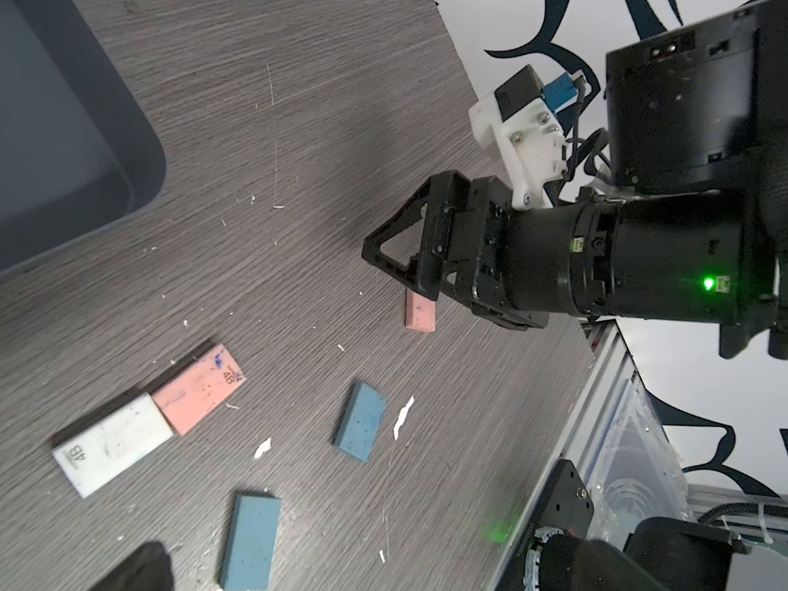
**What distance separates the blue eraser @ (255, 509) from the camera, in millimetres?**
Somewhere near 237 millimetres.

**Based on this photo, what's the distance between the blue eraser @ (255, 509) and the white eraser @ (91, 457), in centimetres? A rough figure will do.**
Around 9 centimetres, point to point.

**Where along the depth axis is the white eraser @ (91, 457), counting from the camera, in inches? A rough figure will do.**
Maybe 8 inches.

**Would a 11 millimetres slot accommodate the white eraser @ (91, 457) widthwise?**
No.

